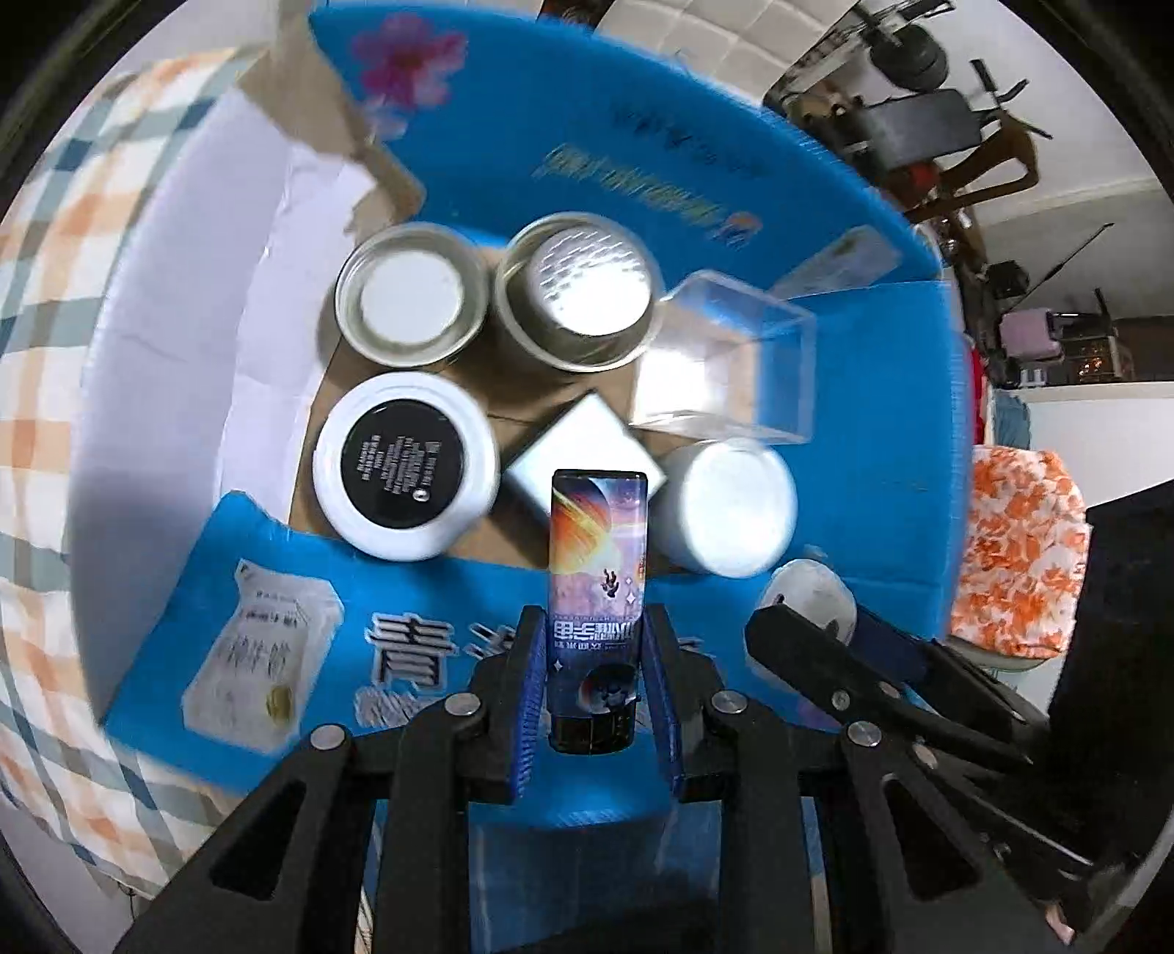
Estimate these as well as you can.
For it to be horizontally centred in the picture, the black label would have to travel to the right.
toward the black label, the camera-relative depth direction for the tall space-print tube: farther
the depth move for the open blue cardboard box at (x=734, y=199) to reach the tall space-print tube, relative to the camera, is closer
